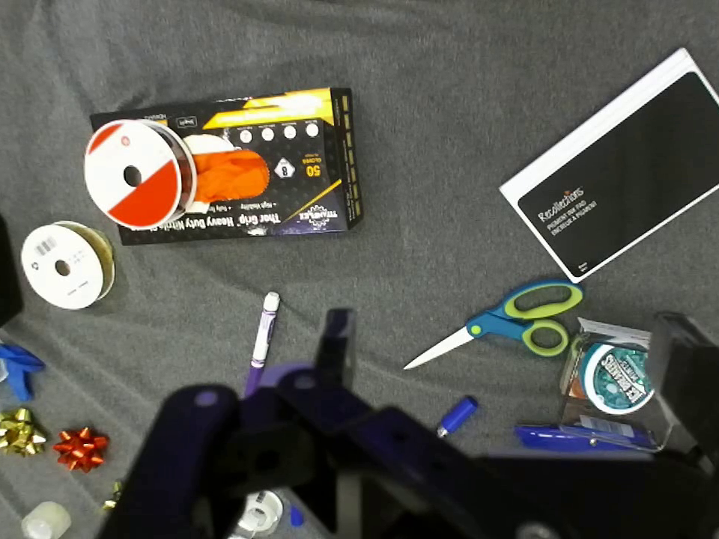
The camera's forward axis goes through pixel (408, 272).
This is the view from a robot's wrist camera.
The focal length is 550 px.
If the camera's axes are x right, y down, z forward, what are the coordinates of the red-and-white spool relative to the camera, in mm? (-243, -94, 506)
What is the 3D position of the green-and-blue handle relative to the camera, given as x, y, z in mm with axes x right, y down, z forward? (97, 54, 577)
